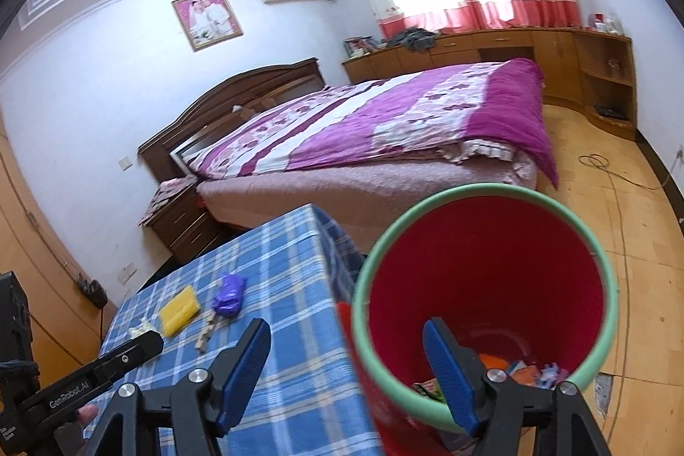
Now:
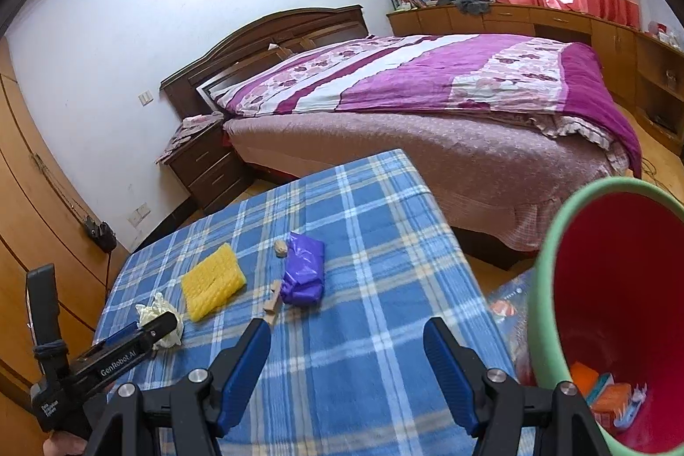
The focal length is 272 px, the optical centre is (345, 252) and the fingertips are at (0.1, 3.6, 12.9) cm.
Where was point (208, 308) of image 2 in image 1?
[176, 327]
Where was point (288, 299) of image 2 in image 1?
[219, 313]
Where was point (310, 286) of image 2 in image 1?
[230, 303]
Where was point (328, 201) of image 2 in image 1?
[253, 250]
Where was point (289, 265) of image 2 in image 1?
[219, 292]
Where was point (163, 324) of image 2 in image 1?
[150, 339]
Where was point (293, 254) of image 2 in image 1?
[223, 286]
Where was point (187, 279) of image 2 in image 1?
[164, 311]
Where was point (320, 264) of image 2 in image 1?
[240, 290]
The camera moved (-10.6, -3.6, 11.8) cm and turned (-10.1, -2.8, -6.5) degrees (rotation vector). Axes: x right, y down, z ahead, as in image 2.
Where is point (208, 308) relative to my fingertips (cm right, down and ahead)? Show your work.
Same point in image 1: (176, 327)
Lens distortion: too large to triangulate
Depth ≈ 25.0 cm
Right of the camera ≈ -14.2 cm
Down from the camera ≈ 5.8 cm
Offset = (right, down, depth) − fingertips = (-14.2, 5.8, 25.0) − (0.1, 3.6, 12.9) = (-14.3, 2.2, 12.1) cm
Between the fingers? no
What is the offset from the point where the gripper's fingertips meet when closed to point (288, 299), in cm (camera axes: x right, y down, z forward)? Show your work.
Same point in image 1: (219, 313)
Lens distortion: too large to triangulate
Depth ≈ 21.0 cm
Right of the camera ≈ -4.6 cm
Down from the camera ≈ 3.7 cm
Offset = (right, down, depth) − fingertips = (-4.6, 3.7, 21.0) − (0.1, 3.6, 12.9) = (-4.7, 0.1, 8.1) cm
Between the fingers? no
